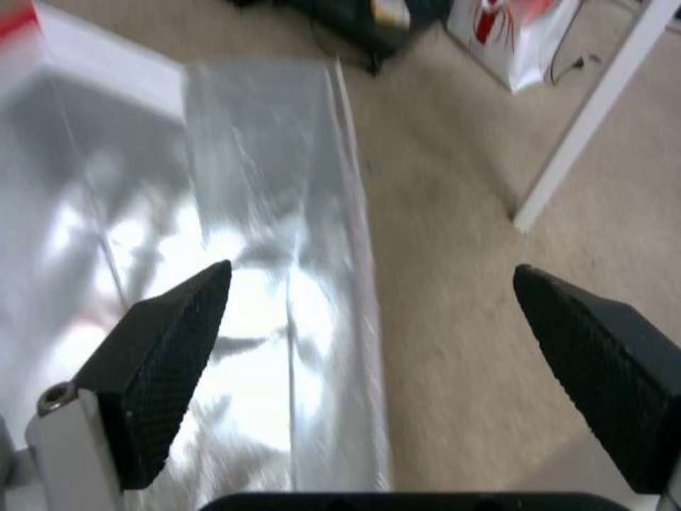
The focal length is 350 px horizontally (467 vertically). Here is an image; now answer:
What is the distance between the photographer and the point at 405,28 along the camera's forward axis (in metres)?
0.839

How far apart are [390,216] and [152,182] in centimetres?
41.1

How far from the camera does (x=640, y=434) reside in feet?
0.236

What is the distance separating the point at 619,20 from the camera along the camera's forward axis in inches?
63.26

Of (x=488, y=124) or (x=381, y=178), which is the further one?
(x=488, y=124)

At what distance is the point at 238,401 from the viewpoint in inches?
15.03

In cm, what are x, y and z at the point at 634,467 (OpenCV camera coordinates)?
(6.4, 3.4, 7.4)

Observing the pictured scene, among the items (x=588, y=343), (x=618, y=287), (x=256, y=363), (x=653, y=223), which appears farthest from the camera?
(x=653, y=223)

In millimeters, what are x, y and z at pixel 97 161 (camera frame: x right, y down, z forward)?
(-184, -56, 255)

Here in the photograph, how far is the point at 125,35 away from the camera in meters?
0.712

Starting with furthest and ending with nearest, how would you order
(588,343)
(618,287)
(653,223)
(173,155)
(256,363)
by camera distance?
(653,223) > (618,287) > (256,363) > (173,155) > (588,343)

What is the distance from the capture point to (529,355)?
50.8 cm

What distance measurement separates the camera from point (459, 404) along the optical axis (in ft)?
1.465

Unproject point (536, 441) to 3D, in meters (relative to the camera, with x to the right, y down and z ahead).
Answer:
(0.254, 0.175, 0.442)

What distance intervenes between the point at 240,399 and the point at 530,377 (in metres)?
0.397

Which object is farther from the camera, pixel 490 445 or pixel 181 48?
pixel 181 48

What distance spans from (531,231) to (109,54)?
27.43 inches

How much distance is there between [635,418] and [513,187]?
74.2 centimetres

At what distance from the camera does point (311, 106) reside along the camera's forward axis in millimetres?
248

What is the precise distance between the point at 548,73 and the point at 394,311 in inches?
38.12

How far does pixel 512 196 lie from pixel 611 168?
376 mm

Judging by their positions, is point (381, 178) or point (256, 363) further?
point (381, 178)

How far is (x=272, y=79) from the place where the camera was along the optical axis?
0.773 feet
